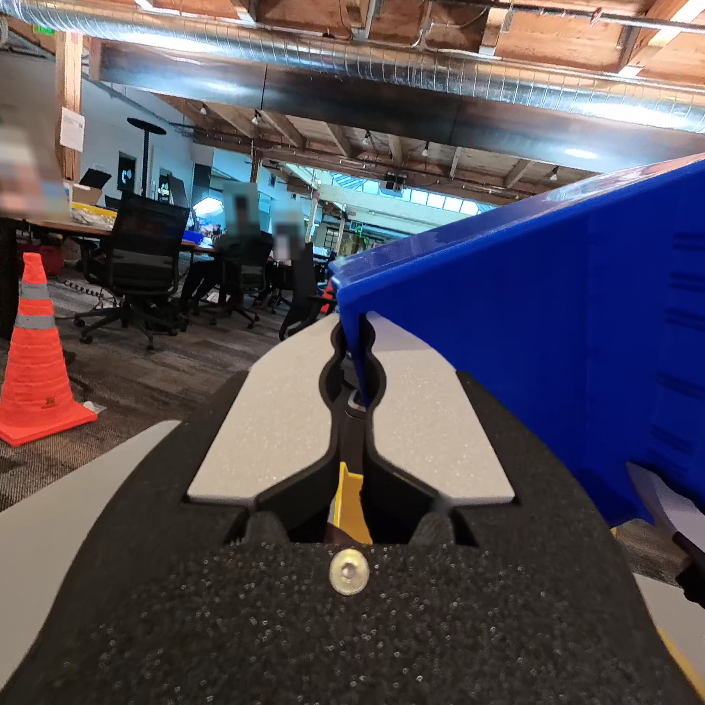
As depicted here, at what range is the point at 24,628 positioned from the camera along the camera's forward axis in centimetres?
23.0

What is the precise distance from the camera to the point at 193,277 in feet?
11.29

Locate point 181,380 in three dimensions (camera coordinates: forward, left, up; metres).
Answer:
(2.086, 1.075, -0.168)

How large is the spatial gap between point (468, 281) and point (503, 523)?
16.8 centimetres

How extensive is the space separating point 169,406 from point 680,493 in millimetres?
1960

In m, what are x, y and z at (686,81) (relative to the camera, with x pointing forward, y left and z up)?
(2.887, -3.007, 2.455)

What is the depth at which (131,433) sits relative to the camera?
1500mm

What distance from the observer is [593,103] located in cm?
273.0

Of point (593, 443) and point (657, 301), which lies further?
point (593, 443)

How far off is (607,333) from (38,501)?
509mm

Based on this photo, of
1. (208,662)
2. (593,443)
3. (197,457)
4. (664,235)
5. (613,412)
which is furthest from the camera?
(593,443)

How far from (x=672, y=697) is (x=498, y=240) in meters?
0.11

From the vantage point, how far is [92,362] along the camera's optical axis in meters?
2.02

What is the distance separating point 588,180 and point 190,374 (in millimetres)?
2357

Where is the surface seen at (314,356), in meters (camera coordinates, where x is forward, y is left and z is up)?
(0.101, 0.012, -0.001)

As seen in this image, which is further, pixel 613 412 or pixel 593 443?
pixel 593 443

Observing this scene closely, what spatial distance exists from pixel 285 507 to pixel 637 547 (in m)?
2.22

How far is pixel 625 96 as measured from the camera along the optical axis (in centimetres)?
264.8

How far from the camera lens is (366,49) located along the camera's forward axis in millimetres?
2959

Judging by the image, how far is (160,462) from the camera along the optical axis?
70 mm

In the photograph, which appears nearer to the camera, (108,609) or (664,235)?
(108,609)

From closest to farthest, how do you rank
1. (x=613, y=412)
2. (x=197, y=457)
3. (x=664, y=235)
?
(x=197, y=457)
(x=664, y=235)
(x=613, y=412)

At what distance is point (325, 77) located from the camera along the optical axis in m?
3.55
